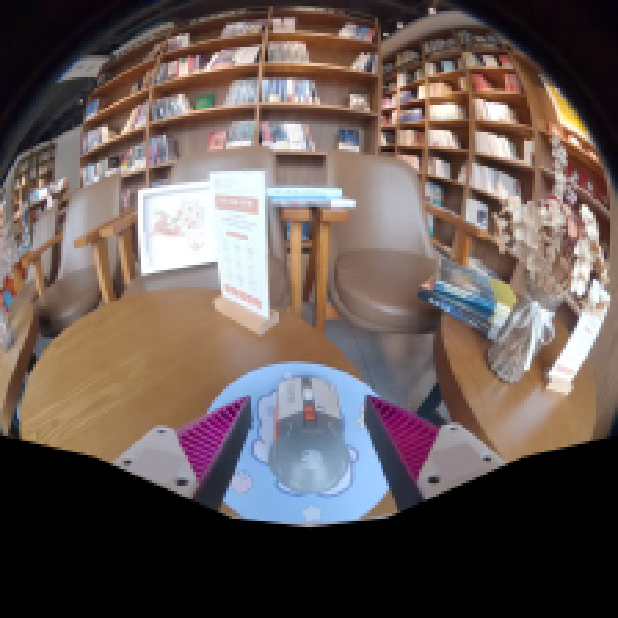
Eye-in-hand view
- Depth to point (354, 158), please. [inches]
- 32.8in
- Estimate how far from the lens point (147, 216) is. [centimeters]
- 60.6cm
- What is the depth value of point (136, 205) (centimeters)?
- 159.8cm
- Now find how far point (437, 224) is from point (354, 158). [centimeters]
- 221.7cm
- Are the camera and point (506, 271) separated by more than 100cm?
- yes
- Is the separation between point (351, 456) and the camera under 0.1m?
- no
